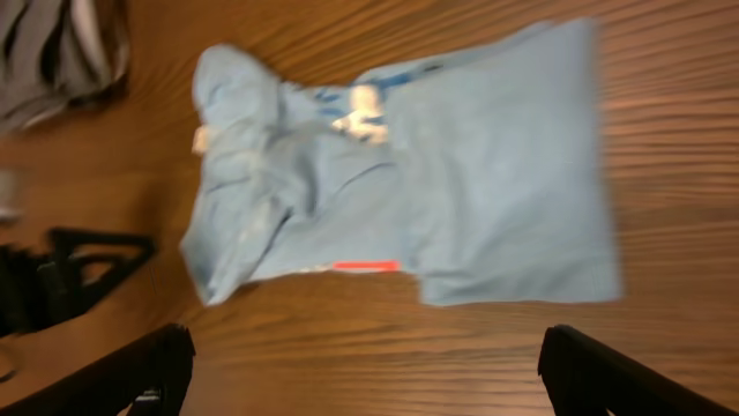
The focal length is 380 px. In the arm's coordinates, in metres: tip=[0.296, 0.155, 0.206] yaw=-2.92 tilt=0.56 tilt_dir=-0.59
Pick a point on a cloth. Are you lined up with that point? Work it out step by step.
Cloth: pixel (422, 168)
Spot straight below the gripper: (470, 249)
Error right in the image ≈ -0.034 m
Error up in the image ≈ 0.057 m
Image right, in the arm's axes = (cos(yaw), sin(yaw)) = (cos(-2.92), sin(-2.92)) = (-0.976, -0.220)
Image up, in the arm's axes = (-sin(yaw), cos(yaw)) = (0.220, -0.976)
Move = error right * image right + error up * image up = -0.034 * (-0.976, -0.220) + 0.057 * (0.220, -0.976) = (0.046, -0.048) m
Goal = tip + move = (0.296, 0.155) + (0.046, -0.048) = (0.342, 0.107) m
Length of the move = sqrt(0.046^2 + (-0.048)^2) = 0.066 m
Lined up (within 0.02 m)? 0.066 >= 0.02, so no
